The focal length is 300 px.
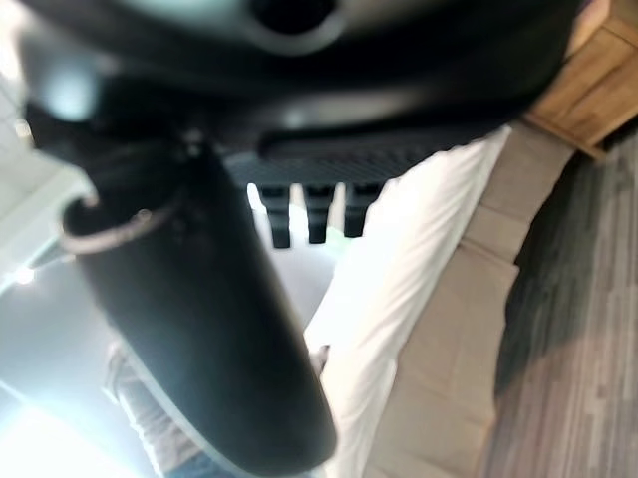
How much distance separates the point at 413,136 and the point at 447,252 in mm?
1076

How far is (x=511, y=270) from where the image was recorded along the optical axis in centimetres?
107.7

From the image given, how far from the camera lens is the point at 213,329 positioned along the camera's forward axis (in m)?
0.061

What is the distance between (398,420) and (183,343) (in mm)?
959

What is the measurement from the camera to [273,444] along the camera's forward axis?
0.073m

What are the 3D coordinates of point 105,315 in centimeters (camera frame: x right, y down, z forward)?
(-4.2, 1.3, 6.0)

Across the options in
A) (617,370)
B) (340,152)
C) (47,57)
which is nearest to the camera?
(47,57)

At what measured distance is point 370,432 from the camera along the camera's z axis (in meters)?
0.854

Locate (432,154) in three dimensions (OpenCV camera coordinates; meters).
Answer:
(0.027, -0.022, 0.069)

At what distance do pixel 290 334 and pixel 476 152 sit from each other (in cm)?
142.6

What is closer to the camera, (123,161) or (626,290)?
(123,161)

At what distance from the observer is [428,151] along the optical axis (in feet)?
0.223

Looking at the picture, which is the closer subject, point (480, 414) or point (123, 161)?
point (123, 161)

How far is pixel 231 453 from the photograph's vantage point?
71 mm

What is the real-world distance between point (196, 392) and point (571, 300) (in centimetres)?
125.1

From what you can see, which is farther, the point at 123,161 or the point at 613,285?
the point at 613,285

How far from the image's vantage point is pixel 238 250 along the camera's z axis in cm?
6.4

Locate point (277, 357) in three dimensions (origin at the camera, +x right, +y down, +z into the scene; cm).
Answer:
(-0.9, 2.5, 6.9)

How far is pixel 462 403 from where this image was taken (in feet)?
2.967

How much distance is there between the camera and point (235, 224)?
2.51 inches

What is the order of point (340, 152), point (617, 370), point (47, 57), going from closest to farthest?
point (47, 57)
point (340, 152)
point (617, 370)

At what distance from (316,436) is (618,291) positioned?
1167mm
